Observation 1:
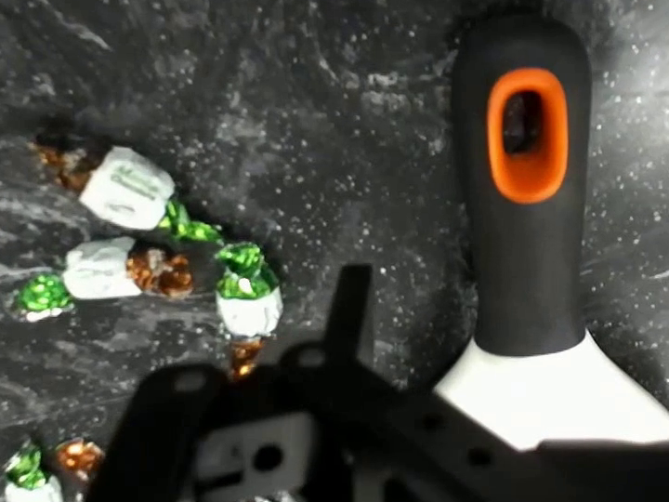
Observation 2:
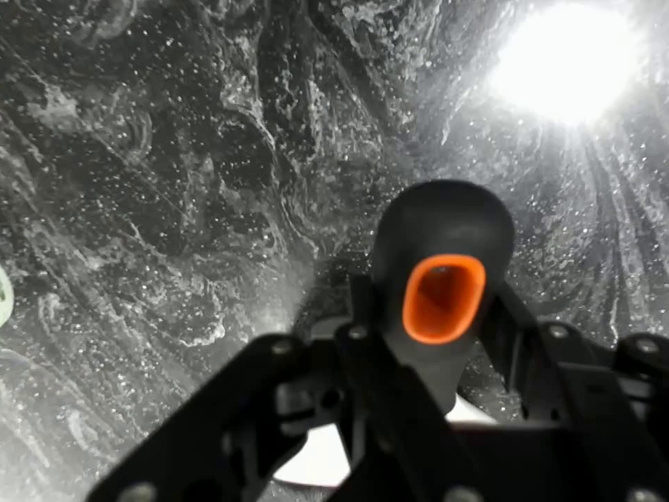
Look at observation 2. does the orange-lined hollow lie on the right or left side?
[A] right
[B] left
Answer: [A] right
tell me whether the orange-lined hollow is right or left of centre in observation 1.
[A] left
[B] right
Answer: [B] right
